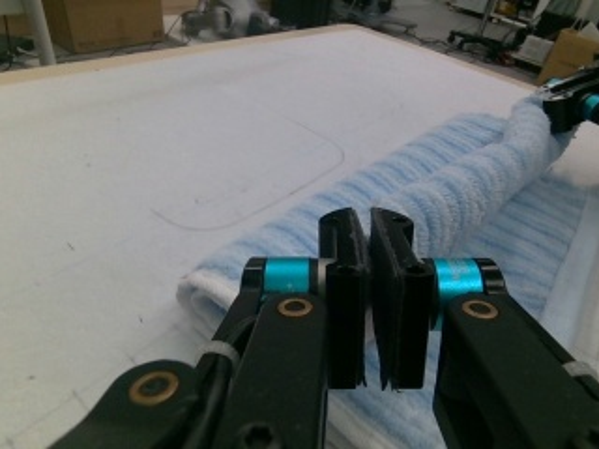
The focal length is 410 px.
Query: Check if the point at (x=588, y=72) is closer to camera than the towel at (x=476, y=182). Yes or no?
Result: no
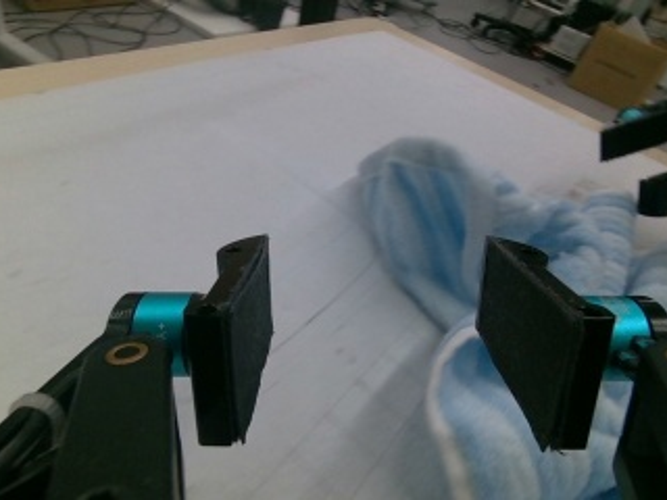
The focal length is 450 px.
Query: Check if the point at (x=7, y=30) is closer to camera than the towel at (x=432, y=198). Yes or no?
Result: no
